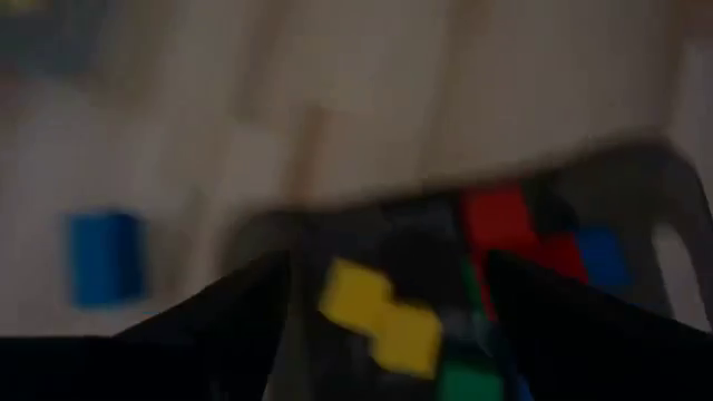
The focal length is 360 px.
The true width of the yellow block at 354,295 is 3.3 centimeters.
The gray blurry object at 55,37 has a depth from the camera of 26.7 centimeters.
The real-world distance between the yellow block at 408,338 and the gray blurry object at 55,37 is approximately 33.0 centimeters.
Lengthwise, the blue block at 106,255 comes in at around 5.8 centimeters.
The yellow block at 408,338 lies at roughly 19.0 centimeters from the camera.
